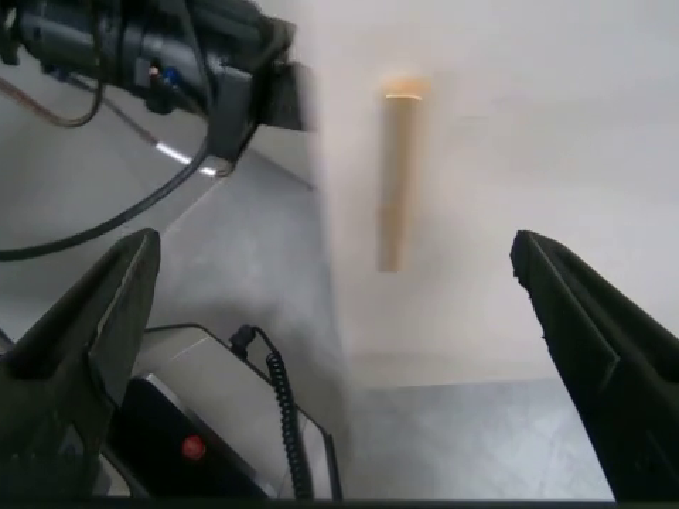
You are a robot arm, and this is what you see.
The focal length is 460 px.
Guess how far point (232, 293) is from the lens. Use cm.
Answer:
Approximately 91.0 cm.
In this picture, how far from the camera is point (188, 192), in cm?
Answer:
Depth: 98.9 cm.
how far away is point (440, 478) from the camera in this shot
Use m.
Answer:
Point (440, 478) sits about 0.739 m away.
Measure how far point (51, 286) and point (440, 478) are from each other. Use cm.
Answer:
About 75.8 cm, straight-line.
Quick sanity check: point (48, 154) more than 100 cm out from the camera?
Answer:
no
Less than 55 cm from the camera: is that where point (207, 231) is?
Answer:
no
